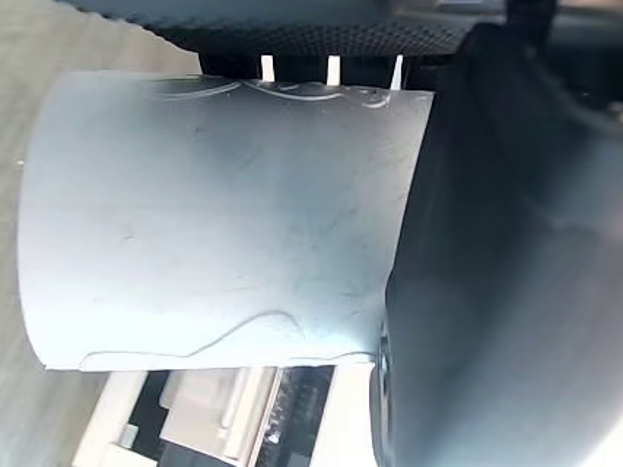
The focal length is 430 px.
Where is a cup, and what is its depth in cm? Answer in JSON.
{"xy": [218, 238], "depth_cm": 7.8}
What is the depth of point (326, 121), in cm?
8.4
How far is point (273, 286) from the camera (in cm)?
7.7
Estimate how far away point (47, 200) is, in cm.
7.9
